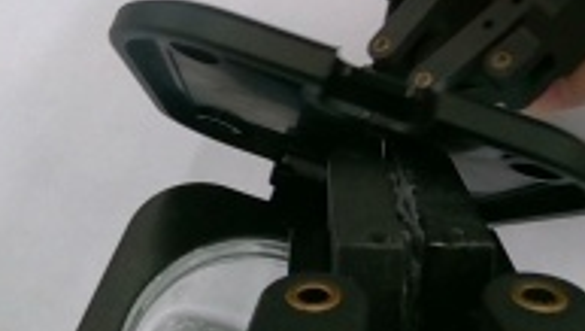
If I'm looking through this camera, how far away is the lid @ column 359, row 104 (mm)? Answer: 102 mm.
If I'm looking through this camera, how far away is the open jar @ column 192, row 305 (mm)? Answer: 145 mm.
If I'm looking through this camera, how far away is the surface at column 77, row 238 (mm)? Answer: 228 mm.
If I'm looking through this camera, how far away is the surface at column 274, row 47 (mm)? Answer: 98 mm.
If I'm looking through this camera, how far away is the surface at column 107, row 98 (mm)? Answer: 261 mm.
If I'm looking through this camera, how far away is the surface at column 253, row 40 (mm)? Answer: 98 mm.
